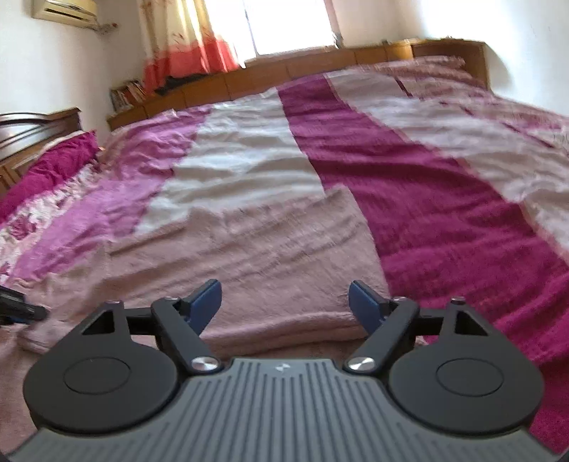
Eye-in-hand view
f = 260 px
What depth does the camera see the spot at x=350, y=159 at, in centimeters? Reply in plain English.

Seen from the camera, the spot at x=350, y=159 lies at a depth of 36.0 cm.

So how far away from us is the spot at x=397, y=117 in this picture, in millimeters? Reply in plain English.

Measured from the camera, the spot at x=397, y=117 is 521 mm away.

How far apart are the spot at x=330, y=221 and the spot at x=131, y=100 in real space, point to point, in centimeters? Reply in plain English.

The spot at x=131, y=100 lies at a distance from the spot at x=330, y=221 of about 274.3 cm.

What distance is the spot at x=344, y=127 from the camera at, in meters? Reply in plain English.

The z-distance from the camera to the spot at x=344, y=127 is 0.529 m.

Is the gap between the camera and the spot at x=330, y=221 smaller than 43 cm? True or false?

true

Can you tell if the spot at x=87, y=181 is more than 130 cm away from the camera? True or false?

false

